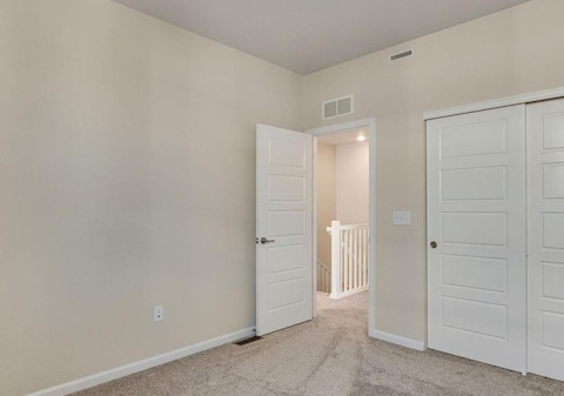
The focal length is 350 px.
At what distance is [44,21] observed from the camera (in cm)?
245

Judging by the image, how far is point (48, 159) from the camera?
2398mm

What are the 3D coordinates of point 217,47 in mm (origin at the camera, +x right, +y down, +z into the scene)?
(-576, -1366, 3362)

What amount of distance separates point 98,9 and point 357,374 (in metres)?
3.26

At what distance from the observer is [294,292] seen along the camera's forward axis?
12.2 ft

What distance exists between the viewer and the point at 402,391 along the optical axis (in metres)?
2.24

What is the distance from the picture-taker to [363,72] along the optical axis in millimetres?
3550

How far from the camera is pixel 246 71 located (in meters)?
3.57

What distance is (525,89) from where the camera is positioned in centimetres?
256

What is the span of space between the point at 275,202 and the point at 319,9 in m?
1.72

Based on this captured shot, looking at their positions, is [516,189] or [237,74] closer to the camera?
[516,189]

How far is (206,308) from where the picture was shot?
3141 mm

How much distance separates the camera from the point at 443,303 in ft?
9.53

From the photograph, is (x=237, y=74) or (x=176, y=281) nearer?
(x=176, y=281)

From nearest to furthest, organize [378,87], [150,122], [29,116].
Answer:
[29,116], [150,122], [378,87]

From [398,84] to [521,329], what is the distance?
7.56ft

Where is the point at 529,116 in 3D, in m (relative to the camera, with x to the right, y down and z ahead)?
(1.84, -0.60, 2.55)

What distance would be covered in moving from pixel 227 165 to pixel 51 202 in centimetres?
144

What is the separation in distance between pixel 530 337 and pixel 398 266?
113 cm

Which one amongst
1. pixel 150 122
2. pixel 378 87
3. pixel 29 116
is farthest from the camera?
pixel 378 87

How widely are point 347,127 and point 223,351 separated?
2.49m

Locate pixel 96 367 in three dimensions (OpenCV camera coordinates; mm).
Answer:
(-1316, 1213, 2498)

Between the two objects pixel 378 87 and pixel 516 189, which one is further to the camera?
pixel 378 87
